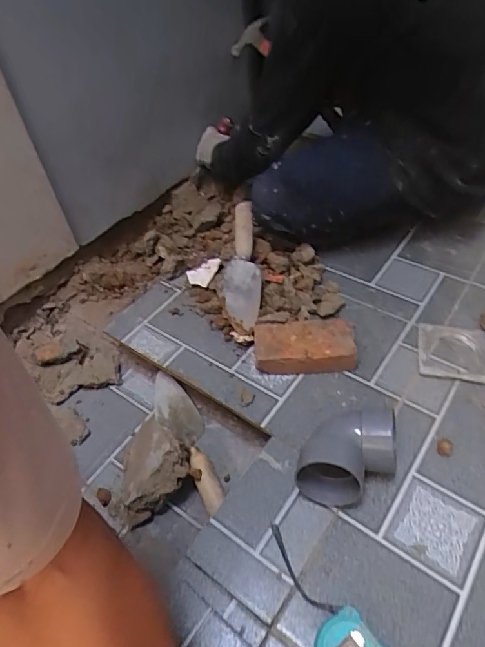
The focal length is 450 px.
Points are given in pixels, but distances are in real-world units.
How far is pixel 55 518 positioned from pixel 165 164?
1083 mm

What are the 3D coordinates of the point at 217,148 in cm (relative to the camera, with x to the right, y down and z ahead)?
(-5.8, -40.9, 105.0)

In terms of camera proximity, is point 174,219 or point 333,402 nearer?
point 333,402

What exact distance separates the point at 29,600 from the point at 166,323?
0.55m

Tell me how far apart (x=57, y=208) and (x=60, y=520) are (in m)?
0.73

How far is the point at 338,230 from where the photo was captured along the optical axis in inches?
32.81

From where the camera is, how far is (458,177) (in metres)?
0.82

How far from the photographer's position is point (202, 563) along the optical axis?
536 mm

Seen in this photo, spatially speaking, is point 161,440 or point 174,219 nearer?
point 161,440

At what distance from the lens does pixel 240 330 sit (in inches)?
29.59

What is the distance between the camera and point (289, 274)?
836 mm

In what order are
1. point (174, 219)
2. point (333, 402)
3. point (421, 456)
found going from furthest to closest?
1. point (174, 219)
2. point (333, 402)
3. point (421, 456)

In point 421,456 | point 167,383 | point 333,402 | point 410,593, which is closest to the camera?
point 410,593

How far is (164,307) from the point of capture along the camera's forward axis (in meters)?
0.84

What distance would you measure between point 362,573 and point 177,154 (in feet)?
3.39

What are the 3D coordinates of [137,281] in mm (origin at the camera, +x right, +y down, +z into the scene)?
(-231, -93, 986)

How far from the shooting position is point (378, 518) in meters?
0.55

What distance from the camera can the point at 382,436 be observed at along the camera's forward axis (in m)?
0.56

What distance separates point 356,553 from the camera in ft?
1.74

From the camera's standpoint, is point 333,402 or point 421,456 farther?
point 333,402

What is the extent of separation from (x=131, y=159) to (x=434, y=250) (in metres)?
0.81

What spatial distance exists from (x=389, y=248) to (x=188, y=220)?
47.6cm

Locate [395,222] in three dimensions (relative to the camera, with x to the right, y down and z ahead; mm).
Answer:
(316, -209, 928)
